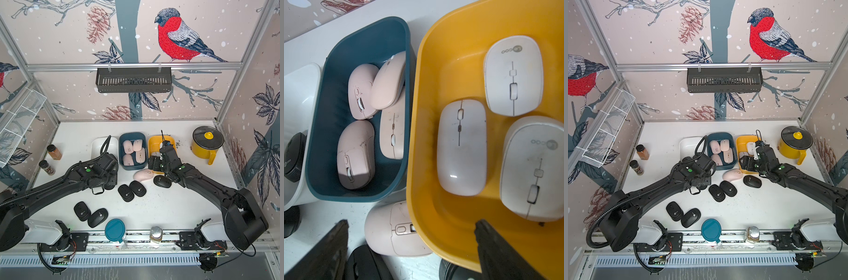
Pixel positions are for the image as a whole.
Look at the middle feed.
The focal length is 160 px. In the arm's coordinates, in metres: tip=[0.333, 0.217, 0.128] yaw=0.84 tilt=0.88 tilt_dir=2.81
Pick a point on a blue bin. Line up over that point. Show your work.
Blue bin: at (363, 31)
Spot straight below the gripper: (451, 212)
Error right in the image ≈ -0.108 m
Error up in the image ≈ 0.252 m
Image right, in the arm's axes = (cos(yaw), sin(yaw)) = (cos(0.84), sin(0.84)) = (0.667, 0.745)
Image up, in the arm's axes = (-sin(yaw), cos(yaw)) = (-0.745, 0.667)
Move = error right × image right + error up × image up = -0.108 × (0.667, 0.745) + 0.252 × (-0.745, 0.667) = (-0.260, 0.088) m
Goal = tip + move = (0.333, 0.217) + (-0.260, 0.088) = (0.073, 0.305) m
Distance to move = √((-0.260)² + 0.088²) = 0.274 m
Lined up before moving (within 0.02 m)? 0.274 ≥ 0.02, so no
